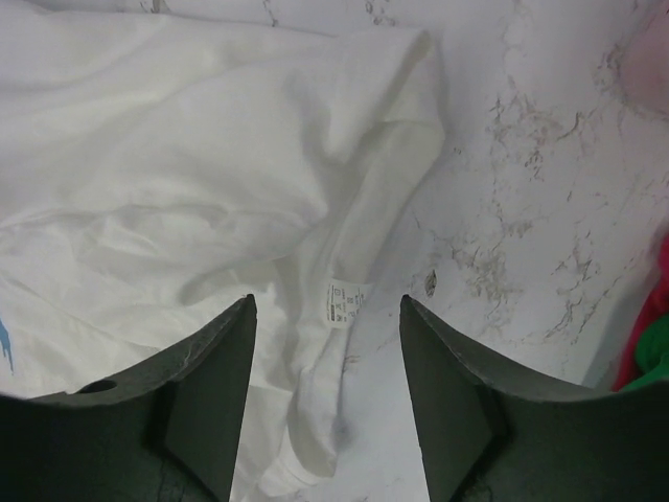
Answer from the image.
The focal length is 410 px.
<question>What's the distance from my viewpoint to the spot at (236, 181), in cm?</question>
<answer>About 16.0cm</answer>
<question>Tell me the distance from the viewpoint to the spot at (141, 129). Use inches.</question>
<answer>About 6.4in</answer>
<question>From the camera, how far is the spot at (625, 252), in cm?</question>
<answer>About 19.3cm</answer>
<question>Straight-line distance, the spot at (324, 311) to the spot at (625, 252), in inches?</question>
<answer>About 5.8in</answer>
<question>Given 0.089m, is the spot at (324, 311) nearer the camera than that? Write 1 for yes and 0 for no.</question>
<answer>0</answer>
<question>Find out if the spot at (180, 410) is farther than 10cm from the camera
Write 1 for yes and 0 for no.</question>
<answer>0</answer>
